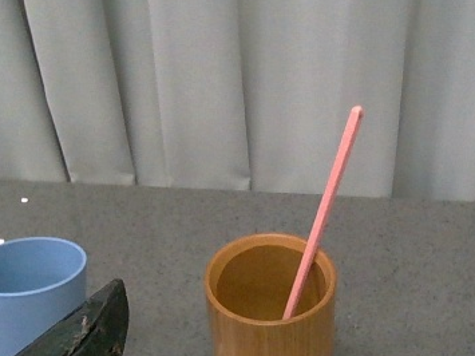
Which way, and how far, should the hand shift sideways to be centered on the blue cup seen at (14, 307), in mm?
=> Left by 177 millimetres
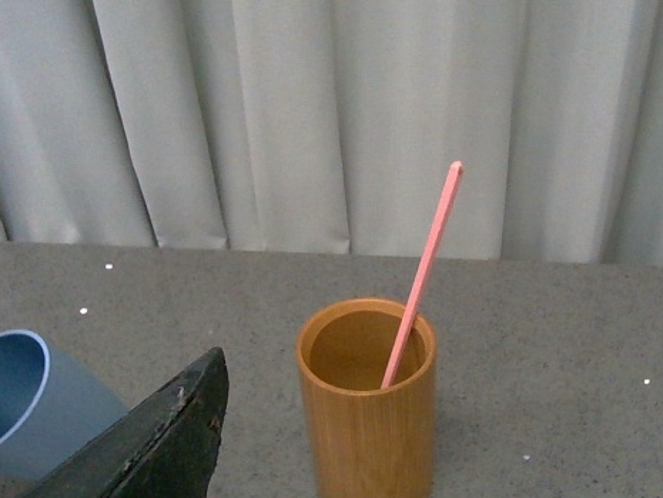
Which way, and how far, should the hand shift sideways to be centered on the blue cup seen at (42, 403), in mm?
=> Left by 206 millimetres
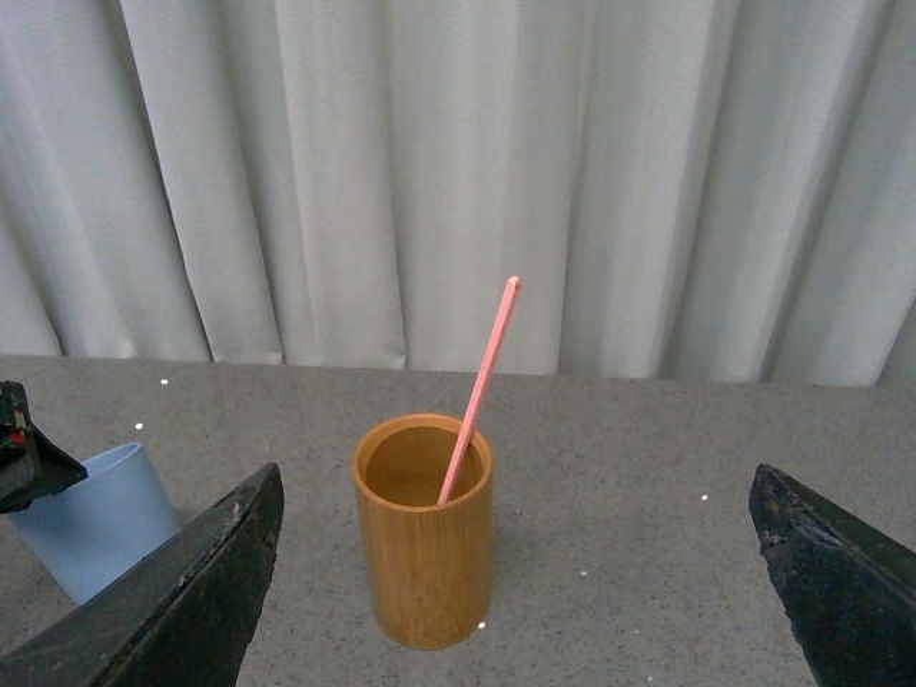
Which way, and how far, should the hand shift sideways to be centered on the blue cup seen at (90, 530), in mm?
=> Left by 232 millimetres
